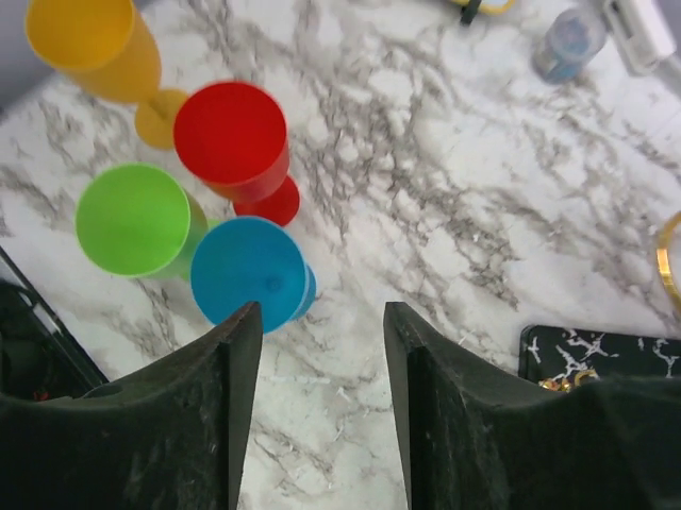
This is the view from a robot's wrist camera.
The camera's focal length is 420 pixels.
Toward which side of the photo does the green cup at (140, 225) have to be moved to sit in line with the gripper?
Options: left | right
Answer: right
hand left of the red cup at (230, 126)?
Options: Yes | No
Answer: No
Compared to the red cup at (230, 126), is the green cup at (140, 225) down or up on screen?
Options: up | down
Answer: down
